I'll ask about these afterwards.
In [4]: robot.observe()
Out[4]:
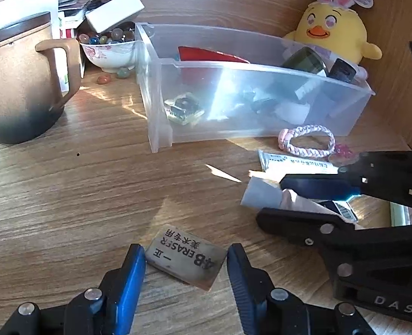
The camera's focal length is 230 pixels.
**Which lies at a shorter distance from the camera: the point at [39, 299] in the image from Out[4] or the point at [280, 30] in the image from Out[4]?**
The point at [39, 299] in the image from Out[4]

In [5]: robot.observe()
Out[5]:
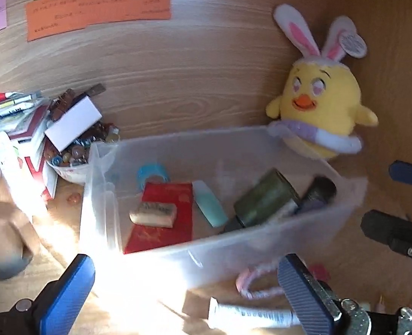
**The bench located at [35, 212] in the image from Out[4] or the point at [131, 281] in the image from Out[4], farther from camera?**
The bench located at [35, 212] in the image from Out[4]

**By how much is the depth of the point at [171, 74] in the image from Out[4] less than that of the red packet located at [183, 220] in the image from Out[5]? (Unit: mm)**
71 mm

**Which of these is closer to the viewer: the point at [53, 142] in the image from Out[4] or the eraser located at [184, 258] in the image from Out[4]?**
The eraser located at [184, 258] in the image from Out[4]

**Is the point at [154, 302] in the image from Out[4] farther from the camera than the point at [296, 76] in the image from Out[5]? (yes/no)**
No

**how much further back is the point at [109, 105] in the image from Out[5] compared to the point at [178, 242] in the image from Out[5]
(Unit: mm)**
138 mm

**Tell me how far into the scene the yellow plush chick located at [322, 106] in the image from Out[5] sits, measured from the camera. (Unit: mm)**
318 mm

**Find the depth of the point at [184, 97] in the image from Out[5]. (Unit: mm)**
373 mm

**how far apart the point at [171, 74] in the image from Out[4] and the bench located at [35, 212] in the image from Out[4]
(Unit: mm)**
133 mm

